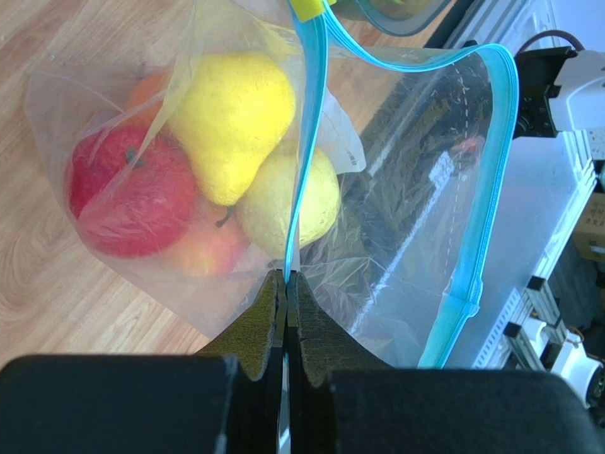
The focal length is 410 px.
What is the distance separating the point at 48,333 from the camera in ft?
0.98

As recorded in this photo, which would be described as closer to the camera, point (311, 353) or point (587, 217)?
point (311, 353)

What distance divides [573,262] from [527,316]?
2.97 metres

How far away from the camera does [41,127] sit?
0.27m

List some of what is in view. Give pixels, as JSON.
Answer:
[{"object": "yellow pear", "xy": [236, 118]}, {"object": "pinkish fruit", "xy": [208, 250]}, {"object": "zipper", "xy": [501, 142]}, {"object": "red fruit", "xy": [130, 193]}, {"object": "paler yellow fruit", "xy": [319, 200]}, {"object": "zip-top bag", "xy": [411, 209]}]

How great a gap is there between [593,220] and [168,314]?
11.901 ft

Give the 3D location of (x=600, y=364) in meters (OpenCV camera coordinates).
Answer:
(0.650, 0.299, 0.901)

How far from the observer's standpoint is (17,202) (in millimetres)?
272

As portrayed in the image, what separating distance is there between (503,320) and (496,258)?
14.4 cm

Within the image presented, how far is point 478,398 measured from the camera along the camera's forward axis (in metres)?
0.03

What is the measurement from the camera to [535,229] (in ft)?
2.63

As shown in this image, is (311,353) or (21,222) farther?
(21,222)

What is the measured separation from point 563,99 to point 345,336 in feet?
1.35

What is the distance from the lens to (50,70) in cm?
27.1

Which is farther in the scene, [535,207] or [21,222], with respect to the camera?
[535,207]

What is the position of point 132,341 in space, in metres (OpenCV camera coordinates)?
(-0.146, 0.097, 0.342)

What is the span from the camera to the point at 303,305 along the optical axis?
0.11 m

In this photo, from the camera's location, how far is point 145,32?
0.30 metres
